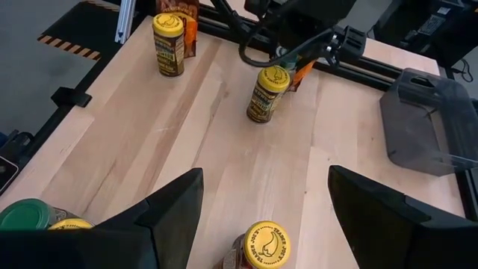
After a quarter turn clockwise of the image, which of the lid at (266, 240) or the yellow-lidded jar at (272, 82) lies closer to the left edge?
The lid.

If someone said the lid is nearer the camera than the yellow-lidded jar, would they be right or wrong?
Right.

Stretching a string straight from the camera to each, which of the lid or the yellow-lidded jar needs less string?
The lid.

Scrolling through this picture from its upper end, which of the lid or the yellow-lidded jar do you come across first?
The yellow-lidded jar.

